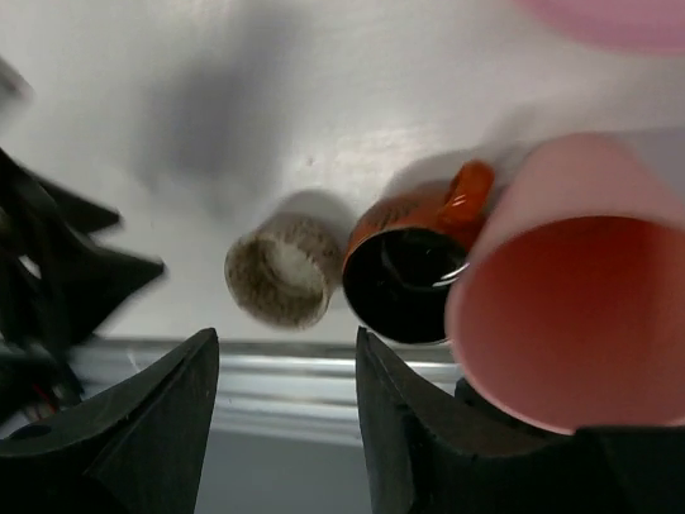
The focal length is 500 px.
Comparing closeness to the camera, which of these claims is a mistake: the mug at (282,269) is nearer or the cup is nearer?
The mug is nearer.

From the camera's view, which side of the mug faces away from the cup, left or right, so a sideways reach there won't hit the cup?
Left.

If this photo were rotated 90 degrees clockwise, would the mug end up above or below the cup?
Above.

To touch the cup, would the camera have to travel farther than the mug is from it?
No.

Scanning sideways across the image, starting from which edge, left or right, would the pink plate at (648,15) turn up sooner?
Right.

